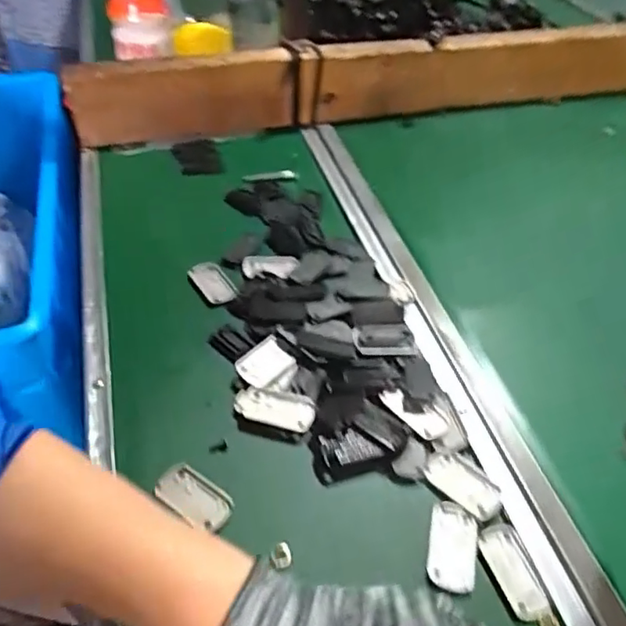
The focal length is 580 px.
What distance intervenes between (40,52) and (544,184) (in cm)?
108.8

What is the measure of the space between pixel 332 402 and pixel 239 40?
52.3 centimetres

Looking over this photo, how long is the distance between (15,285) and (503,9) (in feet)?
2.778

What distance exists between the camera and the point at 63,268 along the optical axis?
608 mm

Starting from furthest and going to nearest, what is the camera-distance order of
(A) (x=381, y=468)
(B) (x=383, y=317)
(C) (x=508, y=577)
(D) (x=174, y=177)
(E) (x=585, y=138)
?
1. (E) (x=585, y=138)
2. (D) (x=174, y=177)
3. (B) (x=383, y=317)
4. (A) (x=381, y=468)
5. (C) (x=508, y=577)

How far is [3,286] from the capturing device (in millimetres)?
685

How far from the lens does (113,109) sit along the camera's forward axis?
2.163 ft

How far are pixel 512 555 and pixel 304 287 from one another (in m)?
0.271

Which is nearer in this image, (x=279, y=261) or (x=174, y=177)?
(x=279, y=261)

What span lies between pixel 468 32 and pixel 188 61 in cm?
36.2

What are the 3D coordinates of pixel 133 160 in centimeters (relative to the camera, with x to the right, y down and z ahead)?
(-21.1, -18.0, 68.5)

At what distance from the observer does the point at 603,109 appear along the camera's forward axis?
2.665 feet

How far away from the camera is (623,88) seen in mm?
858

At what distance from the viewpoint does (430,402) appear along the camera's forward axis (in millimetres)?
436

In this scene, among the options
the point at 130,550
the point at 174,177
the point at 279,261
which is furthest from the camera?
the point at 174,177

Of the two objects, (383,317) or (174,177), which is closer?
(383,317)

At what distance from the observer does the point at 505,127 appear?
0.741 m

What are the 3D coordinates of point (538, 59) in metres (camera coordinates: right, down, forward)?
(0.296, -0.332, 0.742)

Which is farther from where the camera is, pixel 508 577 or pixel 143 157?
pixel 143 157

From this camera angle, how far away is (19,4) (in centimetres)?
115.2

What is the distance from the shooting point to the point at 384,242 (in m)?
0.567

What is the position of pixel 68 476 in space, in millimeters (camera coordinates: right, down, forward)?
(-128, 86, 308)

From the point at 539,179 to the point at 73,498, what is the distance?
1.937ft
